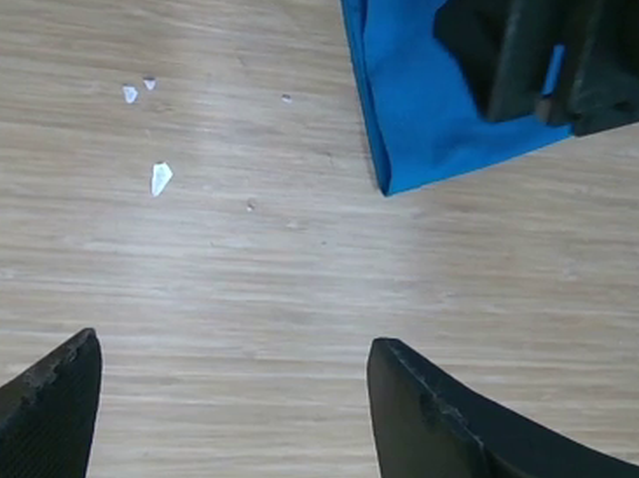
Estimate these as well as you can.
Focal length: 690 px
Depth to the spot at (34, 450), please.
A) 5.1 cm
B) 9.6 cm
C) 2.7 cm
B)
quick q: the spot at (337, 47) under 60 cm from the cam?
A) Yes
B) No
A)
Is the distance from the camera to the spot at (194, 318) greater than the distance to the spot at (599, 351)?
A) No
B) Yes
A)
